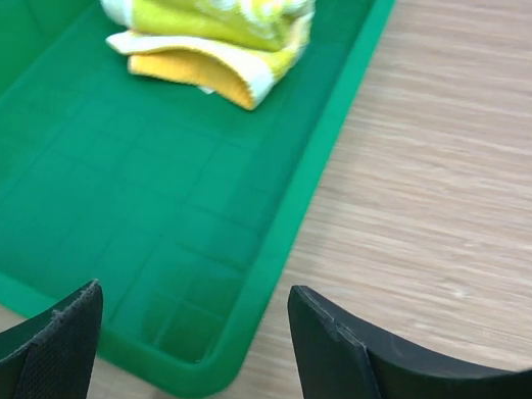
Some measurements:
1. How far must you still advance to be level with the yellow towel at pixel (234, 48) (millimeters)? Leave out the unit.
183
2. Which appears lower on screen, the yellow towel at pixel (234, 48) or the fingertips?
the fingertips
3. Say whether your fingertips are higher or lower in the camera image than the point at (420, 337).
higher
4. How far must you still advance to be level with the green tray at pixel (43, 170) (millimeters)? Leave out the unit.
120
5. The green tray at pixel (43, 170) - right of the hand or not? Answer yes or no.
no
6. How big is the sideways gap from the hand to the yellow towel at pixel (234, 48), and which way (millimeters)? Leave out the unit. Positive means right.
21
